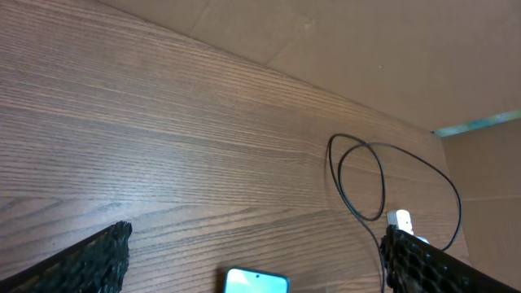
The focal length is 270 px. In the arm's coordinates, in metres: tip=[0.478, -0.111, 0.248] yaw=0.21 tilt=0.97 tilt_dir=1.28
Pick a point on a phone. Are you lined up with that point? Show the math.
Phone: at (247, 280)
Going straight down, the gripper lands at: (125, 241)
Offset right in the image ≈ 0.153 m
Offset up in the image ≈ -0.047 m
Image right, in the arm's axes = (cos(yaw), sin(yaw)) = (cos(0.21), sin(0.21)) = (0.978, 0.208)
Image up, in the arm's axes = (-sin(yaw), cos(yaw)) = (-0.208, 0.978)
Move = offset right × image right + offset up × image up = 0.153 × (0.978, 0.208) + (-0.047) × (-0.208, 0.978) = (0.159, -0.014) m
Goal = tip + move = (0.478, -0.111) + (0.159, -0.014) = (0.637, -0.125) m
Length of the move = √(0.159² + (-0.014)²) = 0.160 m
Lined up (within 0.02 m)? 0.160 ≥ 0.02, so no
